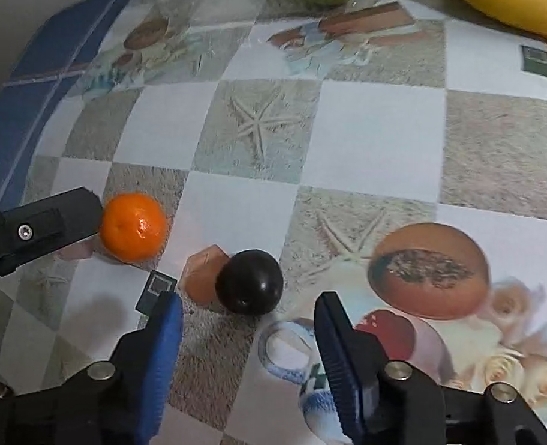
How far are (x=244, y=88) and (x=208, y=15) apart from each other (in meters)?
0.11

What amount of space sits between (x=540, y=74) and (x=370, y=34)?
101mm

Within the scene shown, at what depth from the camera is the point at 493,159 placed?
14.2cm

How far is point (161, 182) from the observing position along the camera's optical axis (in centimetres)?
20.7

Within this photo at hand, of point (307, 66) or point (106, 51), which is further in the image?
point (106, 51)

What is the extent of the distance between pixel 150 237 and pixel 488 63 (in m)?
0.20

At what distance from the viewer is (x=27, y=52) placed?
1.375ft

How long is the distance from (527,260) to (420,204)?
0.177 ft

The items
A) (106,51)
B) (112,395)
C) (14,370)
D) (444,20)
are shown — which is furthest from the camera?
(106,51)

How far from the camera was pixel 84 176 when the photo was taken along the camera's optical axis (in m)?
0.24

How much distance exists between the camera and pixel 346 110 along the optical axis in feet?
0.58

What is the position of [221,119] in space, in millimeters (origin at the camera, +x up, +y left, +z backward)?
(59, 30, -205)

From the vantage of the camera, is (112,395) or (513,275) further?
(513,275)

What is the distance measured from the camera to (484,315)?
0.413 ft

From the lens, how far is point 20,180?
0.28 m

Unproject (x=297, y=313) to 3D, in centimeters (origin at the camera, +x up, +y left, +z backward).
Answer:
(-3.9, -1.1, -15.5)

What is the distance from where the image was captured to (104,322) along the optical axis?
19.0 centimetres

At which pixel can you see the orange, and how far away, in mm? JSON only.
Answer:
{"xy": [133, 228], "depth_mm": 171}
